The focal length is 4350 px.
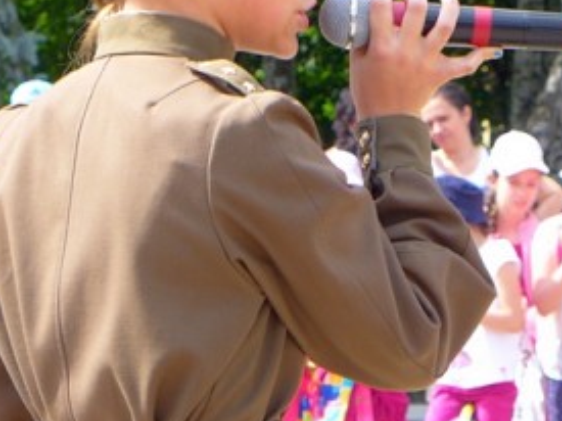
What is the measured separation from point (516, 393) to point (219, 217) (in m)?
11.7

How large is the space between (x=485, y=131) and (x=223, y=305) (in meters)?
52.2

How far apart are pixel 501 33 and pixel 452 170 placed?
12.0 m

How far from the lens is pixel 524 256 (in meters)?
17.0

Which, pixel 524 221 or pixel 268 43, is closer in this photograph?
pixel 268 43

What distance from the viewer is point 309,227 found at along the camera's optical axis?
16.2 ft

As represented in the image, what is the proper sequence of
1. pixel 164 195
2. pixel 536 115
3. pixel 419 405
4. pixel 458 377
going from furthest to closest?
1. pixel 536 115
2. pixel 419 405
3. pixel 458 377
4. pixel 164 195

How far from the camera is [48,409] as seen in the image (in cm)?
522

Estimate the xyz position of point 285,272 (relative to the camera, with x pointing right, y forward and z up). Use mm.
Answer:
(5, 4970, -71)

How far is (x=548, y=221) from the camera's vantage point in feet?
55.2

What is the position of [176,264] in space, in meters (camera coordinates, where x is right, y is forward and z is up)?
(-0.12, 4.93, -0.06)

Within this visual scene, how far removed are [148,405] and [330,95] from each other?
1951 inches

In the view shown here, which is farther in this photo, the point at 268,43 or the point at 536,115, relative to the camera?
the point at 536,115

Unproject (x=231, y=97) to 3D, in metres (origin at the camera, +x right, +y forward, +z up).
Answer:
(-0.06, 5.06, 0.13)

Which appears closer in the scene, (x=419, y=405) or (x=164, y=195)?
(x=164, y=195)

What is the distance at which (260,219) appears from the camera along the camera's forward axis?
16.1 feet

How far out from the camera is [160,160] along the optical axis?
4.97m

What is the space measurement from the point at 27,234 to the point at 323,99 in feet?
163

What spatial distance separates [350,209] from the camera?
198 inches

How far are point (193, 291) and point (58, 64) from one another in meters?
44.2

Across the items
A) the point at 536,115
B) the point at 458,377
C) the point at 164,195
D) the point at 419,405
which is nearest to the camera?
the point at 164,195

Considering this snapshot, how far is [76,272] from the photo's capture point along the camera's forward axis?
505 cm

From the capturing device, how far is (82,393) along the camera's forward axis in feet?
16.6
